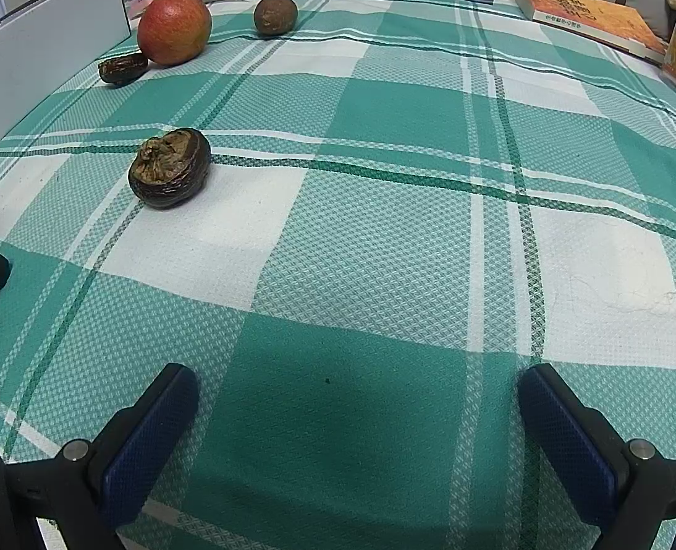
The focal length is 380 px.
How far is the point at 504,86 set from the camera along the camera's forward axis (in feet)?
0.727

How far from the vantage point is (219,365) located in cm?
11.6

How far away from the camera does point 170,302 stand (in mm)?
130

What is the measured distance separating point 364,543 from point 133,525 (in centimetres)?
6.8

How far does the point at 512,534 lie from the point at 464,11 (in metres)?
0.469

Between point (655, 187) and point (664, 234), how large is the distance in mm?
41

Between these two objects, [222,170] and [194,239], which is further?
[222,170]

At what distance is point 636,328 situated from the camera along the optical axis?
11.3cm

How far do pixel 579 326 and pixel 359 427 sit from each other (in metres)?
0.085

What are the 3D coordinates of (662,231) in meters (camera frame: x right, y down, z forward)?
(0.163, -0.020, 0.140)

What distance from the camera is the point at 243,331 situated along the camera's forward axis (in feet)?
0.403

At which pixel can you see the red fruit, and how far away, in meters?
(173, 27), 0.231 meters

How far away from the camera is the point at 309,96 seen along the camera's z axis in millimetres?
213

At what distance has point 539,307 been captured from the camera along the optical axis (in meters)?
0.122

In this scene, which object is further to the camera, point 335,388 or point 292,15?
point 292,15

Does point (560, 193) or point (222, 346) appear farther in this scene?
point (560, 193)

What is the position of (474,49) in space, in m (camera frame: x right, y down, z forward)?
(0.113, -0.189, 0.264)

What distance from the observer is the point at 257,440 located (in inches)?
3.99
